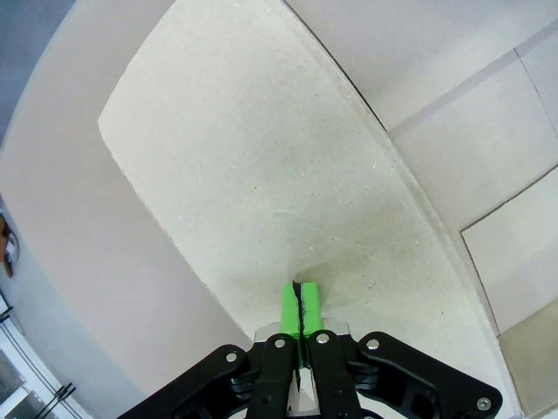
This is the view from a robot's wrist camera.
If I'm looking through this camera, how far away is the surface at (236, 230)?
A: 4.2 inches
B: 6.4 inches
B
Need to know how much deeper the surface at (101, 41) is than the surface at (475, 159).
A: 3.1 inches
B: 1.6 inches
B
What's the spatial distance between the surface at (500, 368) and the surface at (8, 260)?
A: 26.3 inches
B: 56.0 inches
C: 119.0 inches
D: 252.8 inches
C
